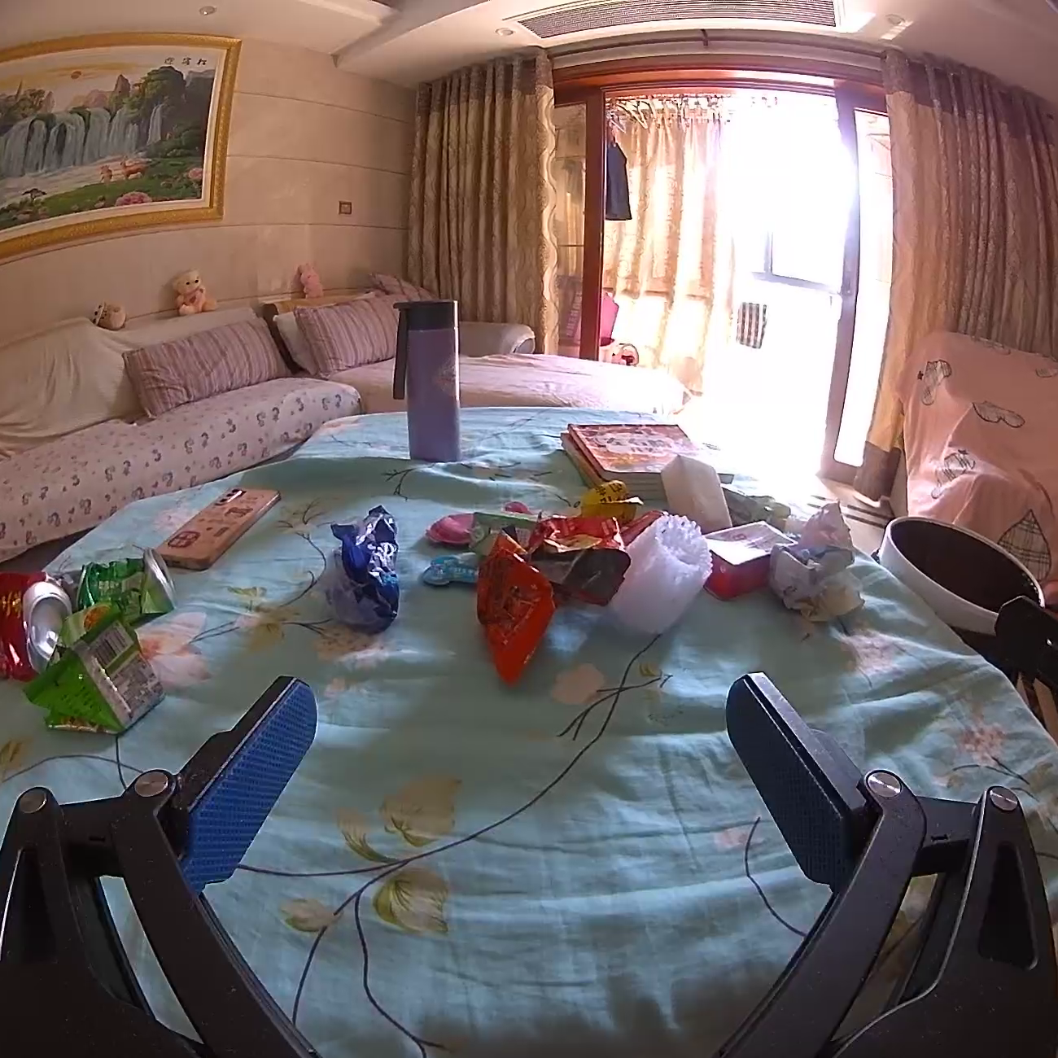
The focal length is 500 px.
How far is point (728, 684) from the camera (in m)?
0.271
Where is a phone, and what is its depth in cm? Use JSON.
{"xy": [219, 526], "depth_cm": 43.4}
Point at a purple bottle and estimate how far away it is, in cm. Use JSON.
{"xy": [430, 379], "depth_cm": 53.3}
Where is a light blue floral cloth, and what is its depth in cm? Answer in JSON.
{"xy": [506, 814], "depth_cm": 19.8}
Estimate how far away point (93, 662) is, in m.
0.206
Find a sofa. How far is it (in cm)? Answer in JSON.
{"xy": [133, 430], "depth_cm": 134.4}
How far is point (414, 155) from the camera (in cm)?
242.7
